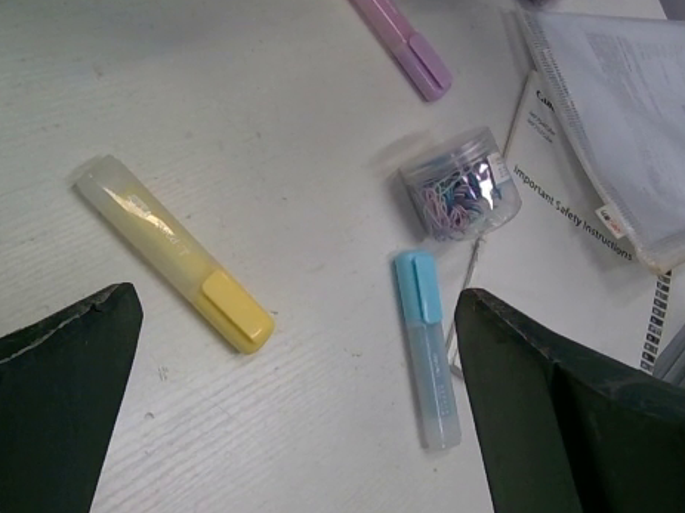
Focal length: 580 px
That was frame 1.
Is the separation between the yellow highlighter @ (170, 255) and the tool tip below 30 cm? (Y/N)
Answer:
Y
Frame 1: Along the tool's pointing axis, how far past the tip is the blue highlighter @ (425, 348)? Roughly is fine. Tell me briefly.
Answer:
8 cm from the fingertips.
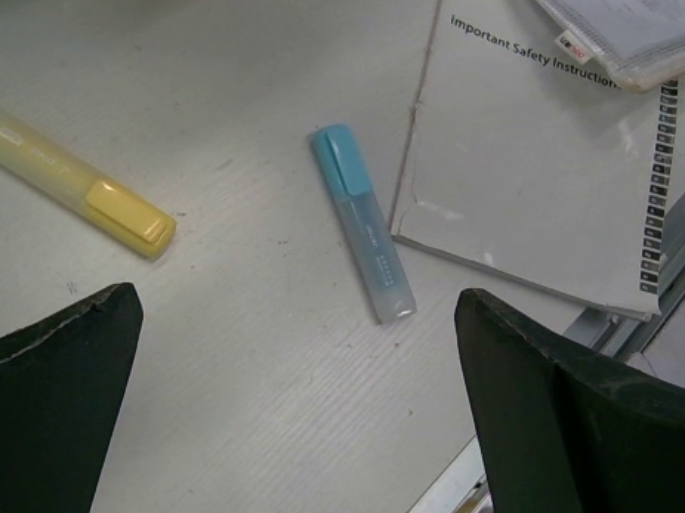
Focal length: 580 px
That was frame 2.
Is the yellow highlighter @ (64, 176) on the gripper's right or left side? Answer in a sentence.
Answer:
Pretty sure it's left.
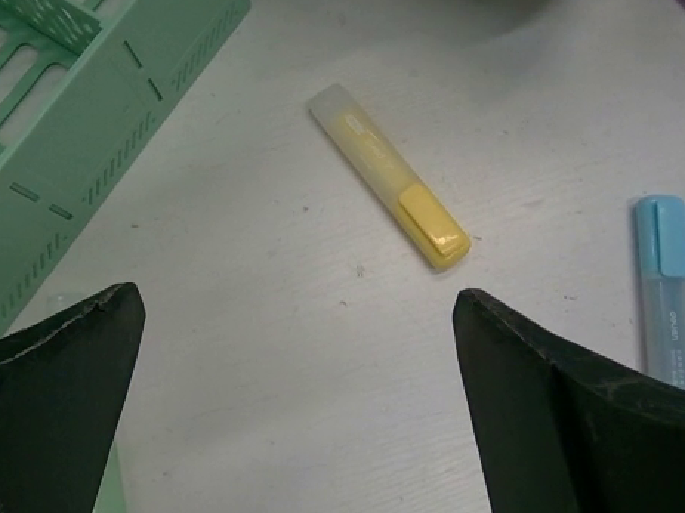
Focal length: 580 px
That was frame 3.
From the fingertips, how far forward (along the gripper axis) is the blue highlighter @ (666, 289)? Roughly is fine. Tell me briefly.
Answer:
8 cm from the fingertips.
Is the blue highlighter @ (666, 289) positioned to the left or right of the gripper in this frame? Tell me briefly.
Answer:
right
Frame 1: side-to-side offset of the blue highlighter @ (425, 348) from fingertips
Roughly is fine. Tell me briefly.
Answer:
7 cm to the right, approximately.
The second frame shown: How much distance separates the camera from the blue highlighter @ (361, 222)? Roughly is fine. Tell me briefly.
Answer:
Roughly 33 cm.
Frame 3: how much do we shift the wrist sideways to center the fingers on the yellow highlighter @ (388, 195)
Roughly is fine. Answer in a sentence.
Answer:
My estimate is 4 cm to the right.
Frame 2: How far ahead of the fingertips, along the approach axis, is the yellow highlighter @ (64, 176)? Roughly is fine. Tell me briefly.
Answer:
Estimated 12 cm.
